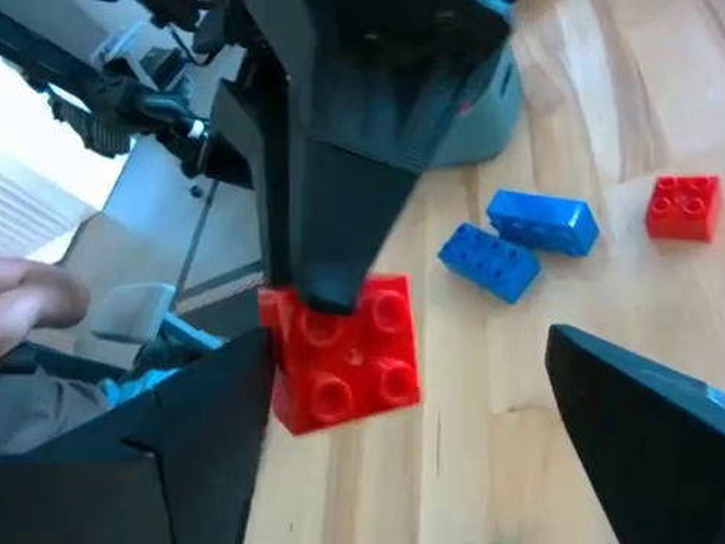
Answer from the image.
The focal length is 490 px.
Depth ordering question: point column 675, row 201 in front of point column 76, row 219 relative to the camera? Reply YES or NO.
=> YES
What distance separates point column 671, row 383 from the camera (mm)? Leave out the unit.
=> 76
How far does the camera sit from point column 573, row 204 (mm)? Leave out the unit.
=> 286
Find which of point column 397, row 442 and point column 160, row 192 lies farther from the camera.
=> point column 160, row 192
